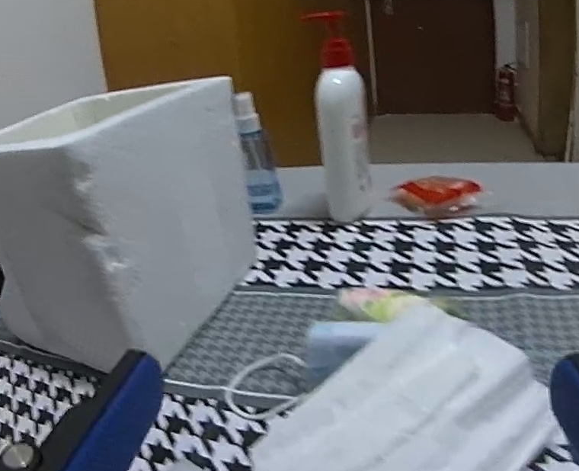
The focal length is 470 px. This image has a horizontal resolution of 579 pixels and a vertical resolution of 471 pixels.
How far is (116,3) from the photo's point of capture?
58.45 inches

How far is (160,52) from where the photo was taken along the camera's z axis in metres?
1.528

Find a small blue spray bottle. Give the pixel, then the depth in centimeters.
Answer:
(260, 168), 49.7 centimeters

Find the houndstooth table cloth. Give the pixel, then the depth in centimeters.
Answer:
[507, 251], 35.8 centimeters

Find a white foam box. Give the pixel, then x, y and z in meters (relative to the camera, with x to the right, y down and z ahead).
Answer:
[103,213], at (-0.101, -0.011, 0.239)

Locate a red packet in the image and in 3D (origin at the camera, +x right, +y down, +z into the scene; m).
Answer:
(439, 190), at (0.144, -0.043, 0.434)

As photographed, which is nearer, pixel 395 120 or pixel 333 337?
pixel 333 337

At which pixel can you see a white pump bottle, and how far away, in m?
(343, 152), 0.421 m

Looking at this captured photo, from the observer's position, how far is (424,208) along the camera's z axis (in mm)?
433

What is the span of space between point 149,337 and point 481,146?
3005 mm

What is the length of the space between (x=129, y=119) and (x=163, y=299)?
0.372 feet

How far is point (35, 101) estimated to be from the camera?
1320 millimetres

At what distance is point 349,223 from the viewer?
45.2cm

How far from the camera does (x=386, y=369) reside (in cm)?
20.9

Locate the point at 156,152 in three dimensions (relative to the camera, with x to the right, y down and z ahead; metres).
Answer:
(-0.082, -0.050, 0.276)

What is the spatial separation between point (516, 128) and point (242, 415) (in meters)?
3.524

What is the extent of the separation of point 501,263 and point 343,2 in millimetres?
2878

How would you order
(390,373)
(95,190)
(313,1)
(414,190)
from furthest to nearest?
(313,1), (414,190), (95,190), (390,373)

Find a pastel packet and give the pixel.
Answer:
(385, 305)

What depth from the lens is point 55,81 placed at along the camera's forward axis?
1397mm

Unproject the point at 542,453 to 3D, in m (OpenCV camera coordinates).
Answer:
(0.121, 0.111, 0.188)

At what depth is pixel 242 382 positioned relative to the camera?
11.02 inches

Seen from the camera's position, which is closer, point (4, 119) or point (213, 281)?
point (213, 281)
